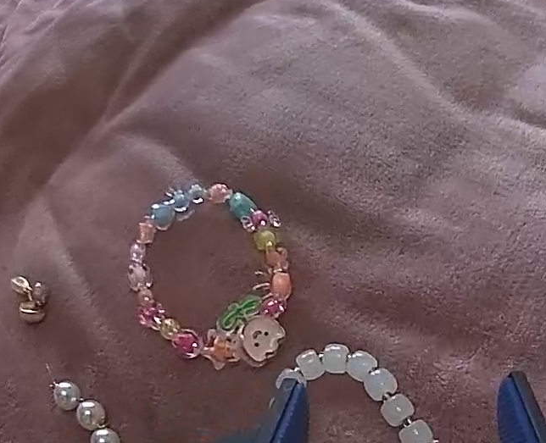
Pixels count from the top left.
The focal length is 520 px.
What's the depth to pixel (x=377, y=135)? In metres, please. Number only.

0.236

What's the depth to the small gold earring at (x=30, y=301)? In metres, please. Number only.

0.223

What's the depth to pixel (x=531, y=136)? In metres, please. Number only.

0.226

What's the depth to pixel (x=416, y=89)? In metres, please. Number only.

0.252

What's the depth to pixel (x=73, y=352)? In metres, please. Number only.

0.204

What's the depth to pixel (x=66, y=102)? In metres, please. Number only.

0.307

